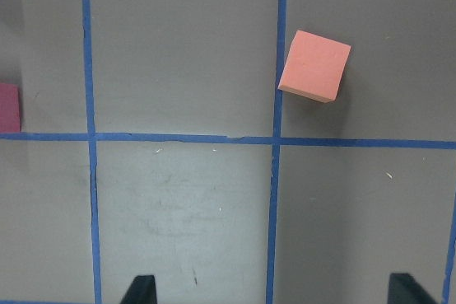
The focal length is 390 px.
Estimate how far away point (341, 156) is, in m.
0.494
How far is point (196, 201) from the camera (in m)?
0.511
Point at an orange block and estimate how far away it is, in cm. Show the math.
Location: (314, 66)
Edge pixels: (286, 58), (341, 75)
Span in the image = √((341 - 286)² + (75 - 58)²) = 58 px
True span ≈ 6.2 cm
Distance = focal length · true span / span in the image = 390 · 6.2 / 58 = 41.7 cm
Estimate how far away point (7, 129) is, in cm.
47.5
